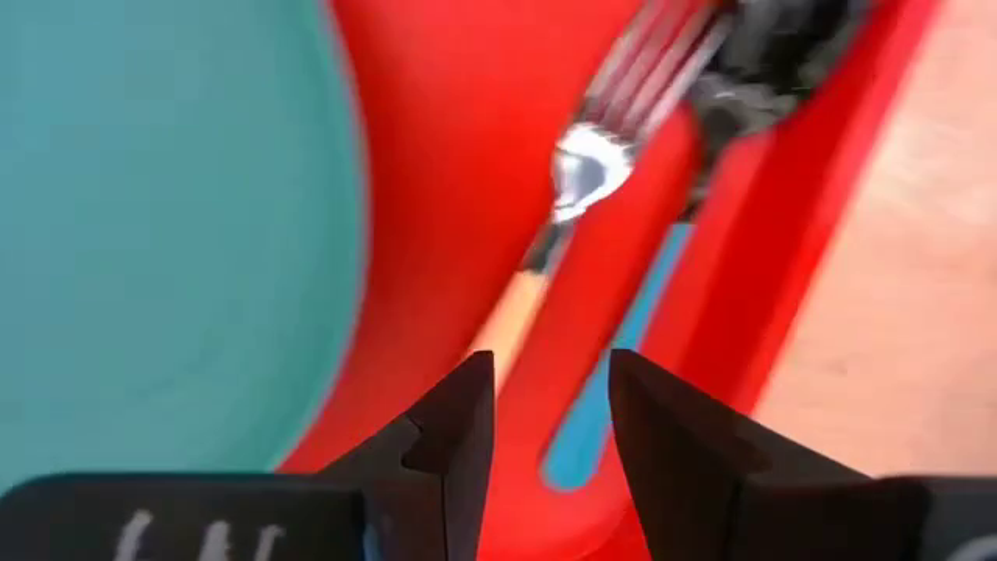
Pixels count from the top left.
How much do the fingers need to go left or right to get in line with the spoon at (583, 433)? 2.1 cm to the right to line up with the spoon at (583, 433).
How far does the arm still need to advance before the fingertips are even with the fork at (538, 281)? Around 5.8 cm to go.
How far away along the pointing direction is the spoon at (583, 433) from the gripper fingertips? Around 6.3 cm to go.
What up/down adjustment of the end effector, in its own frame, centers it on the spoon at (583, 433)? Around 6.5 cm down, I think.
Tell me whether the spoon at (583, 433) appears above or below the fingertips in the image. The spoon at (583, 433) appears below the fingertips in the image.
